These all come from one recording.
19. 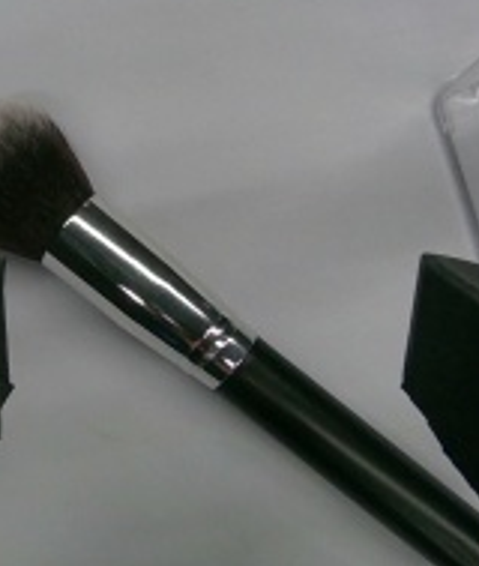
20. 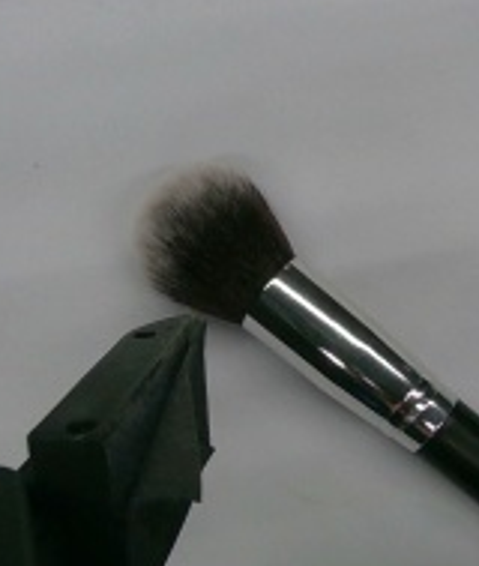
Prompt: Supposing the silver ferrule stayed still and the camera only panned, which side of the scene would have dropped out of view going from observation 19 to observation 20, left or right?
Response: Right

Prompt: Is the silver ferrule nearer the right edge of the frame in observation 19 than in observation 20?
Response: No

